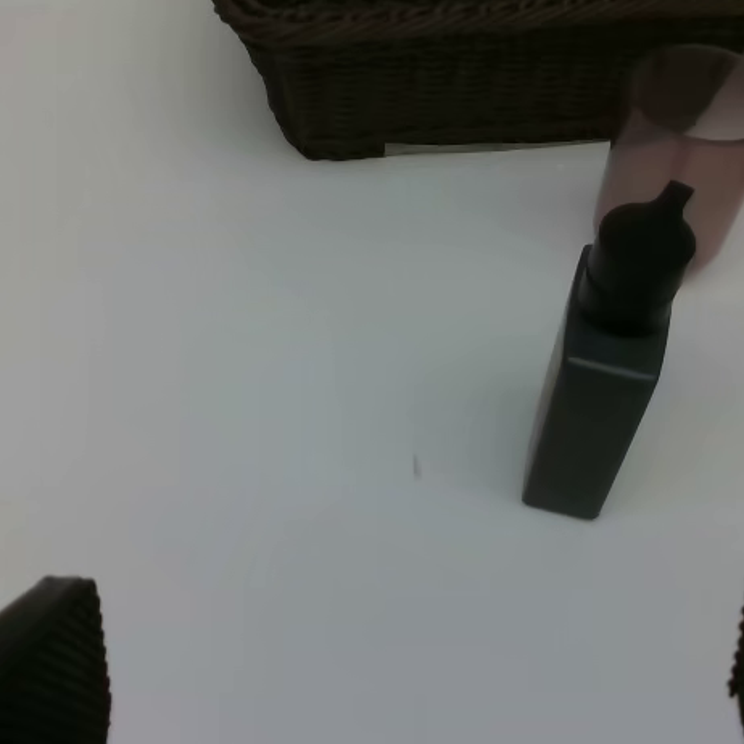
Q: Pulling the mauve cup to centre it in the picture: is the trailing edge its right or left side?
A: right
Q: Would moving the gripper right in the camera's view bring it closer to the mauve cup?
A: yes
